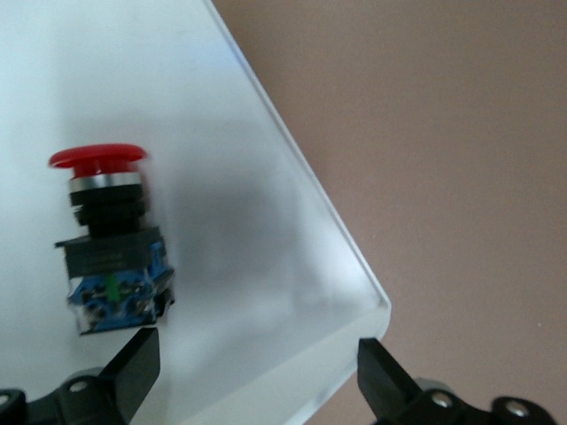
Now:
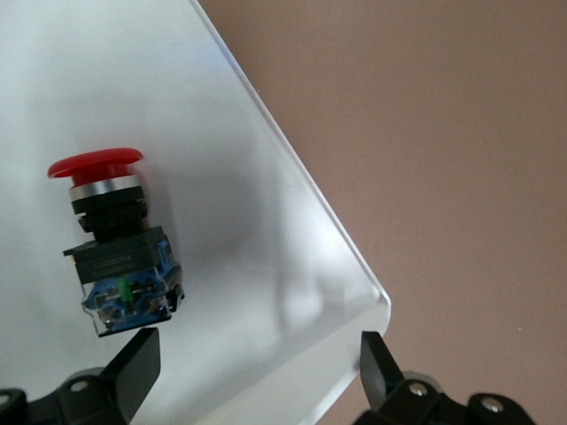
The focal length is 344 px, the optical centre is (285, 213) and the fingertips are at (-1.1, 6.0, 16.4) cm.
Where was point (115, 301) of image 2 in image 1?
[101, 299]
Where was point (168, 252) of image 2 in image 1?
[162, 255]
